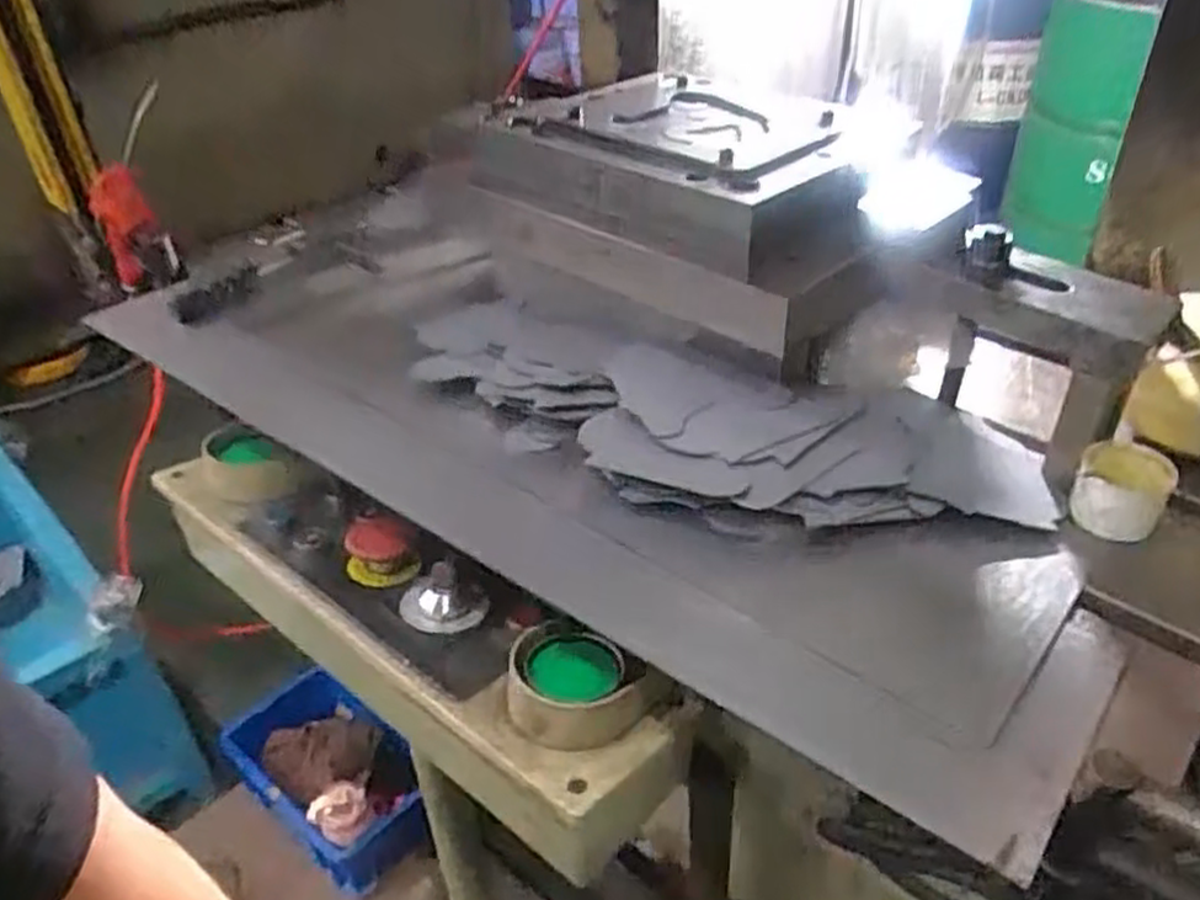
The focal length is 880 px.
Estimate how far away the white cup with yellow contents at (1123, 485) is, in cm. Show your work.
Edge pixels: (1070, 491), (1175, 491)
True size ≈ 8.0 cm
Size in pixels = 1175 - 1070 = 105 px
Distance = focal length · true size / size in pixels = 880 · 8.0 / 105 = 67.0 cm
